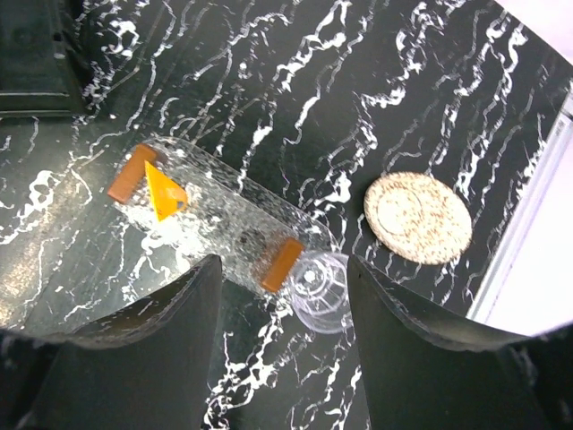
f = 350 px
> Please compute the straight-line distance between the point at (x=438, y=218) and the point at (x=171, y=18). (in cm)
42.4 cm
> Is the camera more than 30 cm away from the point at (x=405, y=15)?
Yes
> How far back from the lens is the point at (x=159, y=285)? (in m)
0.413 m
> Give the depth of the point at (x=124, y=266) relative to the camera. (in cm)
40.4 cm
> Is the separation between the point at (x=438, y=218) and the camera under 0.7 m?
Yes
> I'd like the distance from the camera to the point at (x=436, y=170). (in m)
0.491 m
